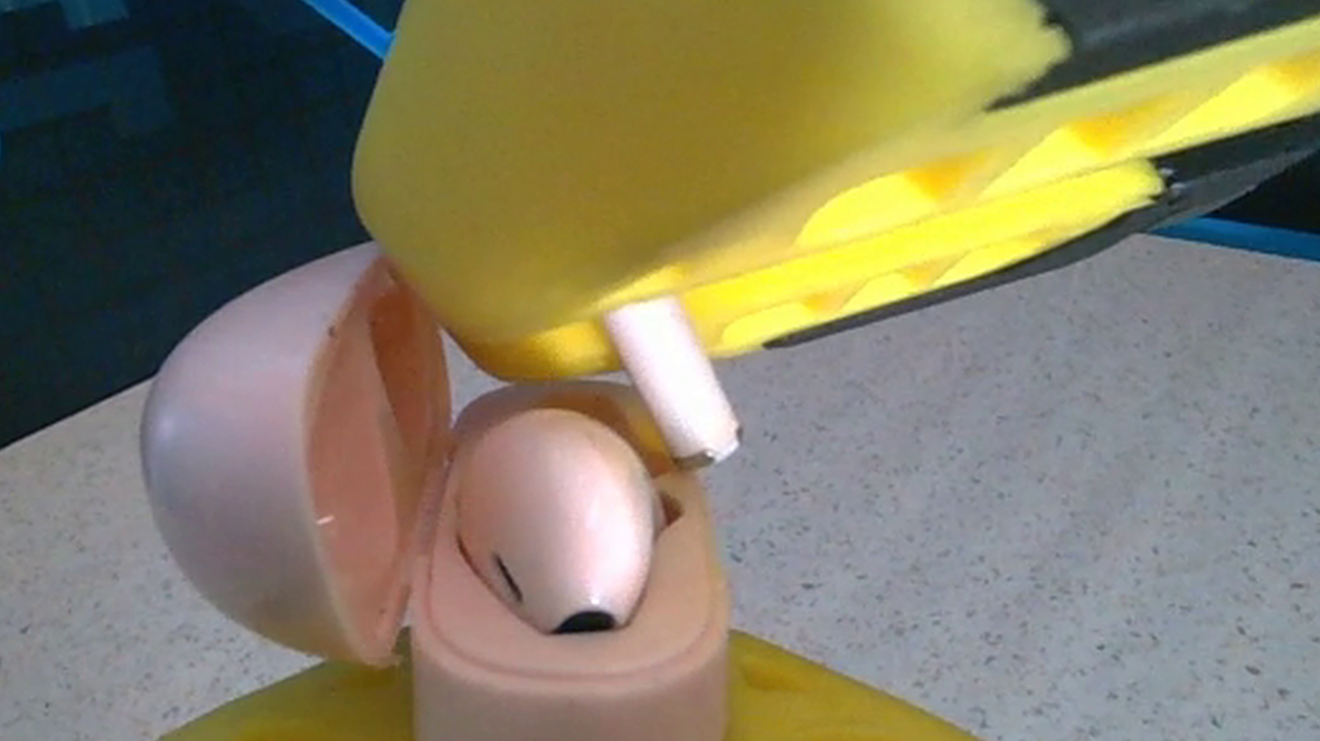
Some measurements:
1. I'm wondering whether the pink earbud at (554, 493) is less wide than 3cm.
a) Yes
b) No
a) Yes
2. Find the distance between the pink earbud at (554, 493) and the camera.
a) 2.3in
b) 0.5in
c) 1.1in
a) 2.3in
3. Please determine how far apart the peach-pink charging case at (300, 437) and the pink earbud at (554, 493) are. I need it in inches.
0.6in
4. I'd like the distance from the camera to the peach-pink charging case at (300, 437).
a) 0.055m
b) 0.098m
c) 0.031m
a) 0.055m
